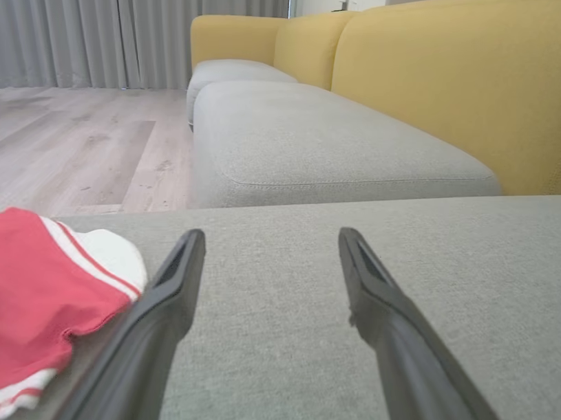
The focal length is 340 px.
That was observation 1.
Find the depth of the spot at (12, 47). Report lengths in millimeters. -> 2834 mm.
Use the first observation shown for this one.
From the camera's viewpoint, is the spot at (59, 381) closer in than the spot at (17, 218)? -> Yes.
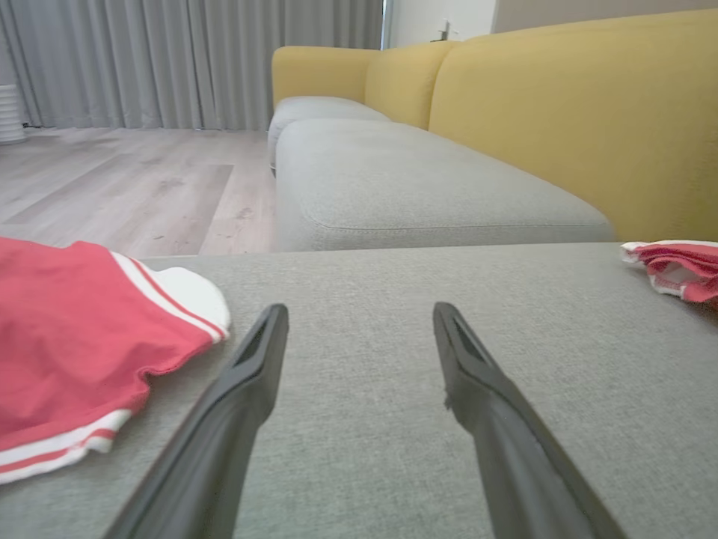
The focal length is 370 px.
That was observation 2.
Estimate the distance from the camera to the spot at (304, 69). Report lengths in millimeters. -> 2589 mm.
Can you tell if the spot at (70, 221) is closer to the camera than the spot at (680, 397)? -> No.
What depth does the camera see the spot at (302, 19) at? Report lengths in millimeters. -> 3072 mm.
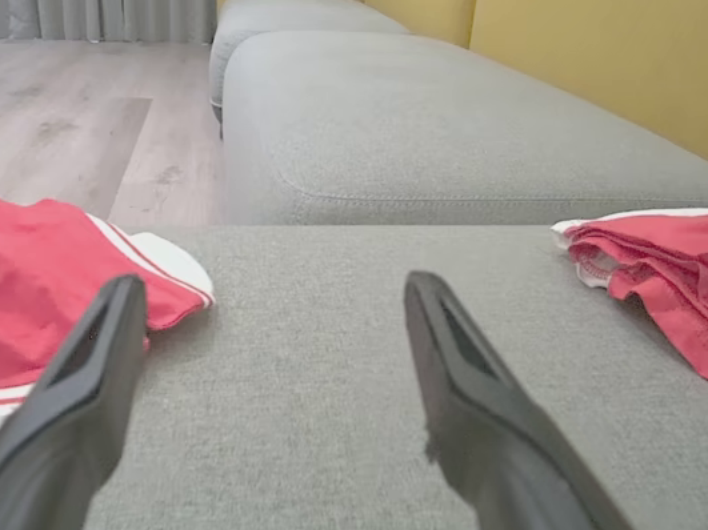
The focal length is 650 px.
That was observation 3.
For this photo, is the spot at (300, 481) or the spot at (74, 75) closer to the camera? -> The spot at (300, 481).
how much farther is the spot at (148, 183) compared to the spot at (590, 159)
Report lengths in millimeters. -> 783 mm.
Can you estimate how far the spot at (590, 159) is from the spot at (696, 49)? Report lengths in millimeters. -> 315 mm.
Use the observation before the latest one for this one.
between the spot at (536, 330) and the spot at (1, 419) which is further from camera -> The spot at (536, 330).
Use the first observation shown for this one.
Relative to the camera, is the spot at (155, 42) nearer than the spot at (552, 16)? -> No.
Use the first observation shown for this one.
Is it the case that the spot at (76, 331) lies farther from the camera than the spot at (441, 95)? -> No.
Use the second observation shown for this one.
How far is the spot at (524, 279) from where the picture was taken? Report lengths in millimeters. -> 298 mm.
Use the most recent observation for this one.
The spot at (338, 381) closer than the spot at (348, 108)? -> Yes.
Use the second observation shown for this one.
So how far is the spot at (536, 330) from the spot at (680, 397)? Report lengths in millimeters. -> 78 mm.
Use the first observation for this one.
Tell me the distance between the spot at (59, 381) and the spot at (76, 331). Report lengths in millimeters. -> 24 mm.
